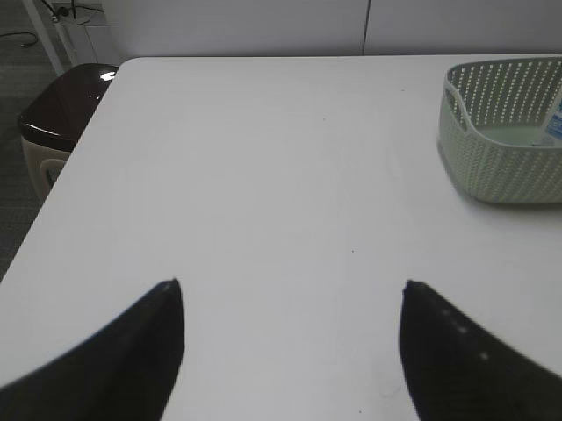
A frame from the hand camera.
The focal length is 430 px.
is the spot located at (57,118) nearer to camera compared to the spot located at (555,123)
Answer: No.
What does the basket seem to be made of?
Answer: The basket seems to be made of plastic.
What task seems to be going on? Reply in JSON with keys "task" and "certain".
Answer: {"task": "possibly moving items into or out of a basket on a table", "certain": false}
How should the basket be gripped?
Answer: Pinch its rim from above.
